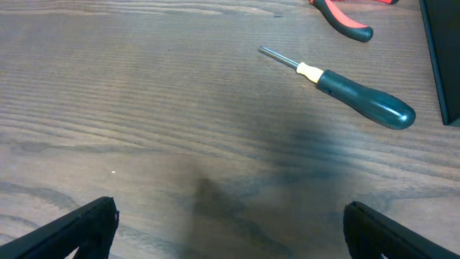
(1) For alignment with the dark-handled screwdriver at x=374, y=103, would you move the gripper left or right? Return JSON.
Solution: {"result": "right"}
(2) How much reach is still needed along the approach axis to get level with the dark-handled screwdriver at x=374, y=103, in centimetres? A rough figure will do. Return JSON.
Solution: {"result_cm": 10}
